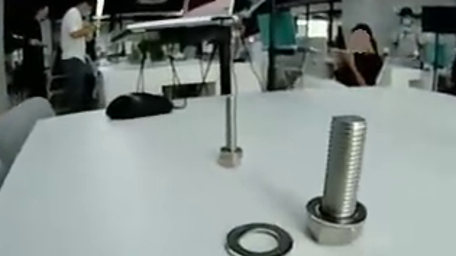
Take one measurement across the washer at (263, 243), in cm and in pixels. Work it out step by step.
Real size ≈ 3.4 cm
Endpoints: (226, 243), (293, 243)
Size in pixels = 293 - 226 = 67 px
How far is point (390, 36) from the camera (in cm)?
469.2
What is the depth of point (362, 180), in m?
0.22
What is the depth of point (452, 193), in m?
0.19
